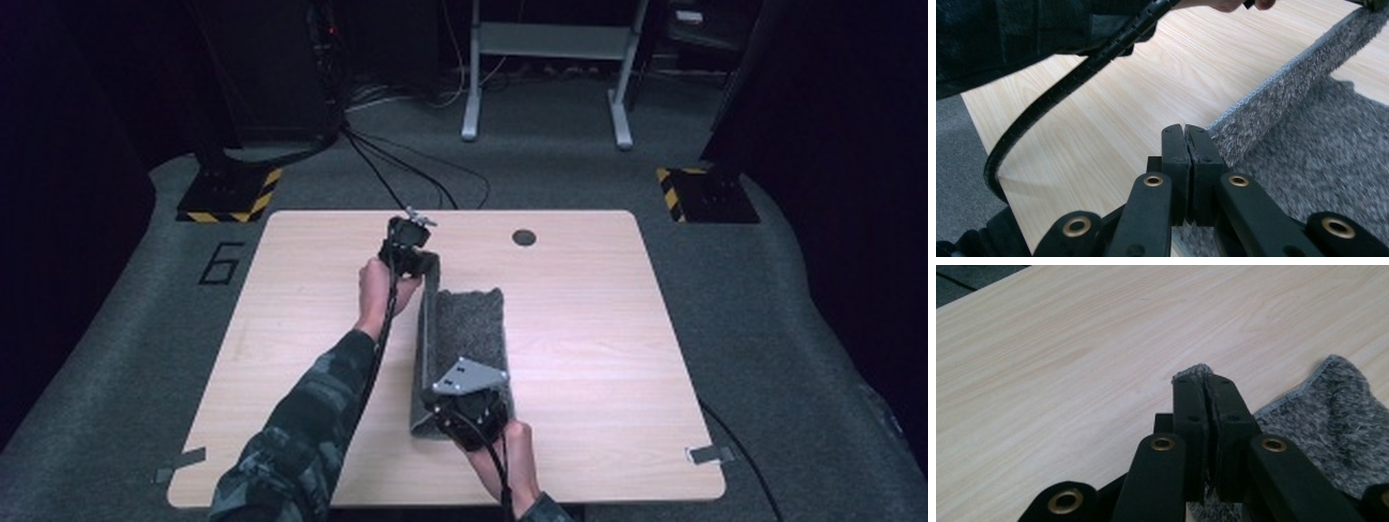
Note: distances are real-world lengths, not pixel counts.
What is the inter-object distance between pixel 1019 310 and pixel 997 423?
0.338ft

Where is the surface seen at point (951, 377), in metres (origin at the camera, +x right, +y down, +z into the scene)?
(-0.166, -0.012, 0.238)

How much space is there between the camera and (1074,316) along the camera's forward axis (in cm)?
25.2

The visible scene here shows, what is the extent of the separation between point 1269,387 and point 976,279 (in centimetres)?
129.0

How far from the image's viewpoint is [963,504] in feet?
0.654

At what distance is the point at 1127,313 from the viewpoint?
24.8cm

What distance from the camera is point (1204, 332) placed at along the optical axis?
23.4 cm

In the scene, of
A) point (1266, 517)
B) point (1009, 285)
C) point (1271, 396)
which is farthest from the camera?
point (1009, 285)

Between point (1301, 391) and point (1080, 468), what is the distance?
0.534 ft

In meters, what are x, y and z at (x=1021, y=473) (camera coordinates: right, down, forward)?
(-0.094, 0.054, 0.204)

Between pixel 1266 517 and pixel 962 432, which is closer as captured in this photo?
pixel 1266 517

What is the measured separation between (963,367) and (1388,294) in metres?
0.354

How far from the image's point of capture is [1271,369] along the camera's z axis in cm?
21.6

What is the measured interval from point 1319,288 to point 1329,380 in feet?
0.297

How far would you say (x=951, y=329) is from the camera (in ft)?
0.845

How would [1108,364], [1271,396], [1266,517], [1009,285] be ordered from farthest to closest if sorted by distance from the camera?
[1009,285] → [1108,364] → [1271,396] → [1266,517]

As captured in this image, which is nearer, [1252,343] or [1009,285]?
[1252,343]

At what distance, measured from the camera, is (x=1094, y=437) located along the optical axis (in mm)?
209

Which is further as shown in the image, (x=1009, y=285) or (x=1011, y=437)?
(x=1009, y=285)

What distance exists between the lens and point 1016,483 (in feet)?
0.660

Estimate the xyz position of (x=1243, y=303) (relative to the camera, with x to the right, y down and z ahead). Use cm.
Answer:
(6.9, -7.6, 24.2)

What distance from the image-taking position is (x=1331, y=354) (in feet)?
0.693

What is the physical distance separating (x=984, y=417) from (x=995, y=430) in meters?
0.015
